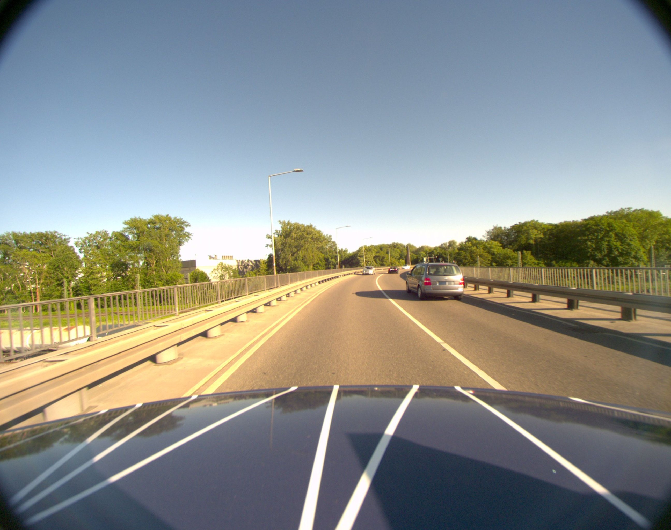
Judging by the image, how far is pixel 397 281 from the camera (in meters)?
21.7

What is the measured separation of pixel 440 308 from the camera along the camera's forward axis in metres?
8.66

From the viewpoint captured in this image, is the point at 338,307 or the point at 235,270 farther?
the point at 235,270

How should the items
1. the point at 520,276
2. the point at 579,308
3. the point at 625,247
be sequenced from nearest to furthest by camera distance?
the point at 579,308 → the point at 520,276 → the point at 625,247

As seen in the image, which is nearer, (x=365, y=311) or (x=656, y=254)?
(x=365, y=311)

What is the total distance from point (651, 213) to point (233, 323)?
124 m

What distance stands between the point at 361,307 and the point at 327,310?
1.38 m

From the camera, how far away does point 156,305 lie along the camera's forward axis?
687 cm

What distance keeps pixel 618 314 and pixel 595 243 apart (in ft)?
330

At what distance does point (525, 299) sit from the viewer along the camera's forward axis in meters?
9.17

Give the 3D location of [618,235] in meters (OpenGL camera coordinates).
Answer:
(87.88, 10.07, -73.61)

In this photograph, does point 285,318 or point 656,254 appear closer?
point 285,318

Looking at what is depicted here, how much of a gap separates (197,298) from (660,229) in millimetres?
128711

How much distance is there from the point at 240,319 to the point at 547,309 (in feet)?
29.6

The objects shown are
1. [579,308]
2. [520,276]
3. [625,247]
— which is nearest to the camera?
[579,308]

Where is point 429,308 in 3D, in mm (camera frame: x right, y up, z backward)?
(3423, -1517, -8673)

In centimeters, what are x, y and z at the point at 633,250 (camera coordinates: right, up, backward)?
(9065, 521, -7209)

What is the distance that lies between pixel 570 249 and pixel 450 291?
338ft

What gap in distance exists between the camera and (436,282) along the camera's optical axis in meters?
8.44

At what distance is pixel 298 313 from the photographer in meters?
8.65

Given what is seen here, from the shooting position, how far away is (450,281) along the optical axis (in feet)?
27.1

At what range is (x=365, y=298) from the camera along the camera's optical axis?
459 inches

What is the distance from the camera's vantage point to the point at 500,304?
897cm
